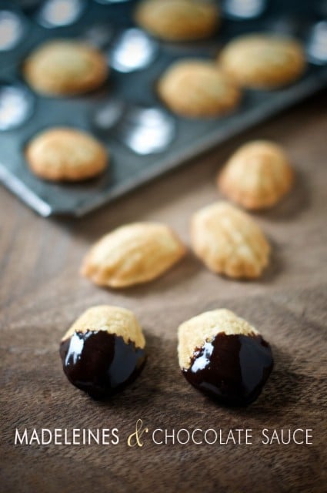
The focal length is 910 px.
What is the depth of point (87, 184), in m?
0.412
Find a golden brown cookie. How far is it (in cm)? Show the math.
Pixel: (132, 255)
Opposite edges: (81, 271), (179, 240)
Apparent size = sqrt((179 - 81)^2 + (271 - 240)^2) = 103 px
Real size ≈ 4.3 cm
Distance from the camera = focal length * real size / apparent size = 910 * 4.3 / 103 = 38.0 cm
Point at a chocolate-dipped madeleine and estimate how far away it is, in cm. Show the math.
Pixel: (224, 357)
Opposite edges: (186, 321), (260, 391)
Apparent size = sqrt((260 - 186)^2 + (391 - 321)^2) = 102 px
Real size ≈ 3.7 cm
Distance from the camera = focal length * real size / apparent size = 910 * 3.7 / 102 = 33.0 cm
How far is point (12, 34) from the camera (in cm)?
50.0
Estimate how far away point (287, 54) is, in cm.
48.2
